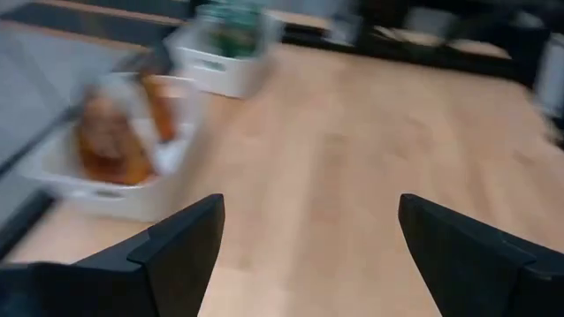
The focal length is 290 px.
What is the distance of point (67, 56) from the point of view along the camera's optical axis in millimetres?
2067

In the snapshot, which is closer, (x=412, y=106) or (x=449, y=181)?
(x=449, y=181)

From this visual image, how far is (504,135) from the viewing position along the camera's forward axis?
49.5 centimetres

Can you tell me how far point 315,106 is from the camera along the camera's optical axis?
1.699ft

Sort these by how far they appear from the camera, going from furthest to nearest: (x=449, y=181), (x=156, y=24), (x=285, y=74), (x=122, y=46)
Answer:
(x=156, y=24), (x=122, y=46), (x=285, y=74), (x=449, y=181)

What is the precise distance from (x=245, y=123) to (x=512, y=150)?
44.6cm

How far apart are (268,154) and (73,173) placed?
24.6 centimetres

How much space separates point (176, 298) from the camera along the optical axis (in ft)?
0.231

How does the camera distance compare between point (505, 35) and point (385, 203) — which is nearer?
point (385, 203)

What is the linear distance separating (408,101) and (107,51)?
7.647 ft

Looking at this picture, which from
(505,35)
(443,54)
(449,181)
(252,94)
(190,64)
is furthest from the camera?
(505,35)

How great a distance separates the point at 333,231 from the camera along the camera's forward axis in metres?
0.350

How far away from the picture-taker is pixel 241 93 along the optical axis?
0.511 meters

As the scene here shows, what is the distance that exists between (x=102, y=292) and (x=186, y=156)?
13.59 inches

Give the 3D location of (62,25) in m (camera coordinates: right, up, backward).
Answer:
(-1.828, 1.110, -2.382)

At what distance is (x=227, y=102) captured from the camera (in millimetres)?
509

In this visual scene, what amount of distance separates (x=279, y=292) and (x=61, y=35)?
2868 millimetres

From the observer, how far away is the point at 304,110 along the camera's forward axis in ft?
1.660

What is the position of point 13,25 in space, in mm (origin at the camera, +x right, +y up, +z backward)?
(-2186, 1087, -2346)

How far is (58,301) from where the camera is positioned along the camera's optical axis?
38 mm

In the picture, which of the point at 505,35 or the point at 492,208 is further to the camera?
the point at 505,35

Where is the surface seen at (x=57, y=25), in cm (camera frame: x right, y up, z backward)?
(-186.1, 110.8, -237.8)

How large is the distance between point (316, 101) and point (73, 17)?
2941 millimetres
